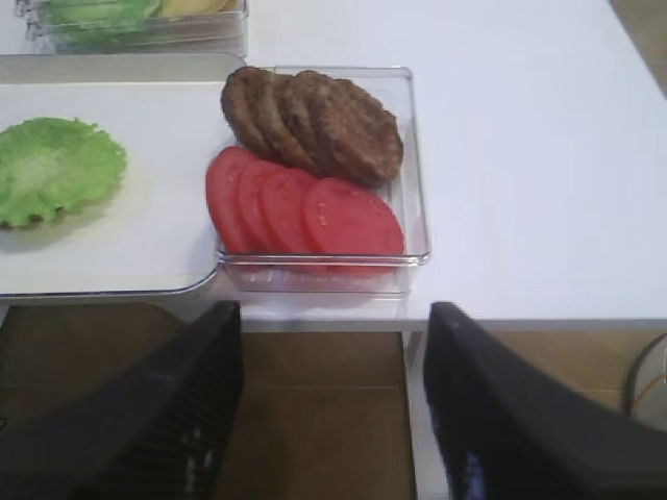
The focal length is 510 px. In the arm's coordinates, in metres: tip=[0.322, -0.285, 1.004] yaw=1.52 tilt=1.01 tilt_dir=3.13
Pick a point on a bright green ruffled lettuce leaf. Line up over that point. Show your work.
Bright green ruffled lettuce leaf: pixel (60, 164)
Spot straight below the gripper: (355, 487)
Error right in the image ≈ -0.220 m
Error up in the image ≈ 0.221 m
Image right, in the arm's axes = (cos(yaw), sin(yaw)) = (cos(1.52), sin(1.52)) = (0.051, 0.999)
Image up, in the arm's axes = (-sin(yaw), cos(yaw)) = (-0.999, 0.051)
Move = error right · image right + error up · image up = -0.220 · (0.051, 0.999) + 0.221 · (-0.999, 0.051) = (-0.232, -0.209) m
New position = tip + move = (0.322, -0.285) + (-0.232, -0.209) = (0.090, -0.494) m
Distance to move = √((-0.232)² + (-0.209)²) = 0.312 m
Already lined up (within 0.02 m)? 0.312 ≥ 0.02, so no
